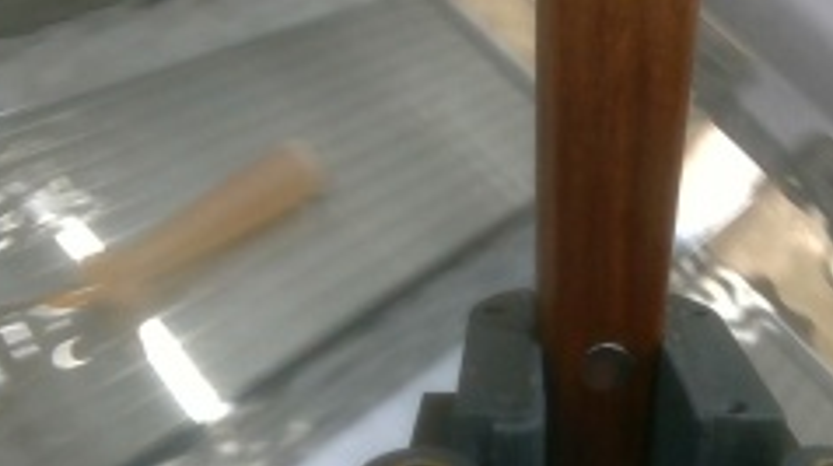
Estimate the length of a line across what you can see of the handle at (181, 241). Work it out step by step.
Real size ≈ 8.4 cm
Edges: (69, 307), (311, 166)
Apparent size = sqrt((311 - 69)^2 + (307 - 166)^2) = 280 px
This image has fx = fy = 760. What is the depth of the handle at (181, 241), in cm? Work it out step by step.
Depth = focal length * real size / apparent size = 760 * 8.4 / 280 = 22.8 cm
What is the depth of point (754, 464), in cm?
7.0
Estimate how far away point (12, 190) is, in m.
0.232
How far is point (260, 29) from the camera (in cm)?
30.2
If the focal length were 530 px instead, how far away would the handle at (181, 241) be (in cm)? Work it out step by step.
Depth = focal length * real size / apparent size = 530 * 8.4 / 280 = 15.9 cm
